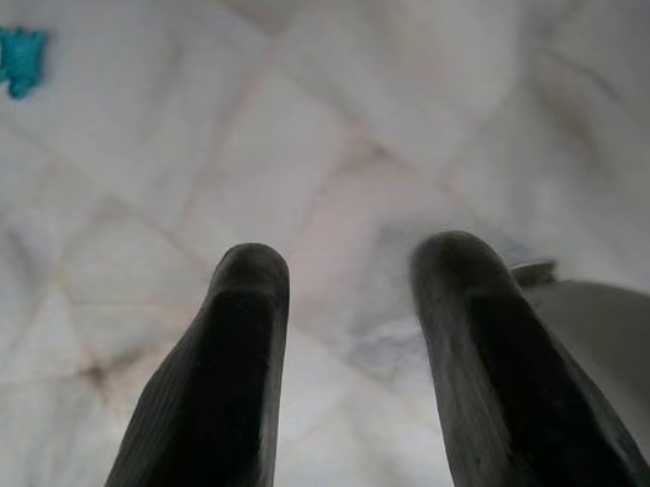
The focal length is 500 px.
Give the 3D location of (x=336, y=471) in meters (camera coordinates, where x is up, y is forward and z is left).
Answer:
(-0.291, 0.647, -0.014)

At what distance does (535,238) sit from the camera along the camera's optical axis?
0.592 metres

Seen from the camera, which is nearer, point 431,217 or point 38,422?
point 431,217

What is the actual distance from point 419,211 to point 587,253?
19.9cm

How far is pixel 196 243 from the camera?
0.647 meters

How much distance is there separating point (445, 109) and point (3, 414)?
2.456ft

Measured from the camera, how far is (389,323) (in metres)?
0.622

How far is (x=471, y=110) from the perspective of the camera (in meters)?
0.588

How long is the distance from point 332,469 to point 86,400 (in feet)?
1.149

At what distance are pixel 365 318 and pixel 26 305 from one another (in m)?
0.480

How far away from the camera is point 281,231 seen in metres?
0.631

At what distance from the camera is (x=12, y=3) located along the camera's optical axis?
73.4 cm

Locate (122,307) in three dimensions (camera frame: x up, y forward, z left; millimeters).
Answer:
(-86, 673, 270)

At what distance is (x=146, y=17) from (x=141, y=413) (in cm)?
73.4

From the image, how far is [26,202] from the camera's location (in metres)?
0.708

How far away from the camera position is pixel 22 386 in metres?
0.723

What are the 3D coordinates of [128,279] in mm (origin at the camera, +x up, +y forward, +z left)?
(-48, 668, 260)

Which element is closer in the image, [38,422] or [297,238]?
[297,238]

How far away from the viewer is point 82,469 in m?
0.712

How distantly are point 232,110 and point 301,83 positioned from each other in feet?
0.307

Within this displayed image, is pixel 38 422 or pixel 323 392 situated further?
pixel 38 422
